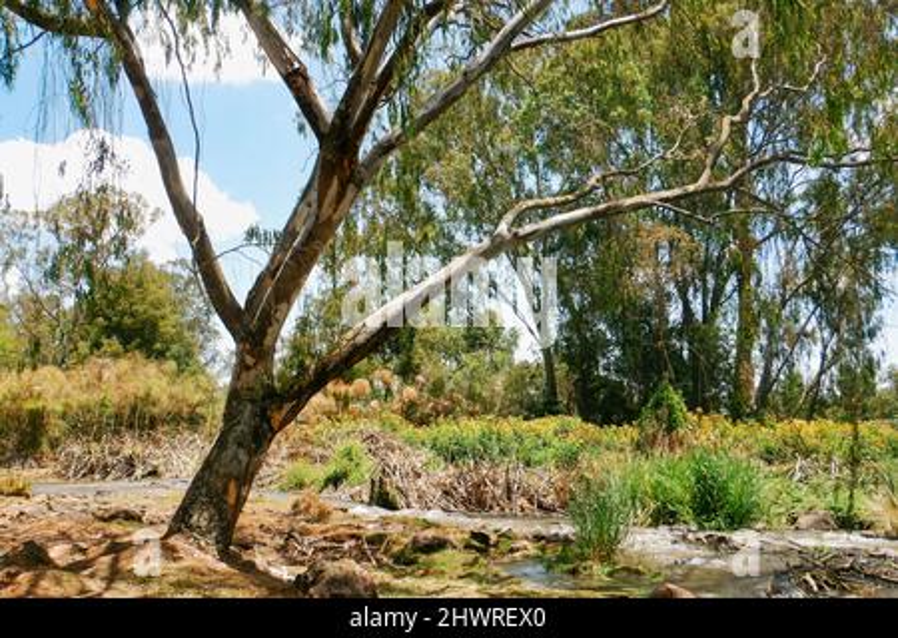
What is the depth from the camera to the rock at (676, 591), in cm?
499.2
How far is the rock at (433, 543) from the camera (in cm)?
758.6
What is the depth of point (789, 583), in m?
6.086
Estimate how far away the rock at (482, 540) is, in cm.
794.5
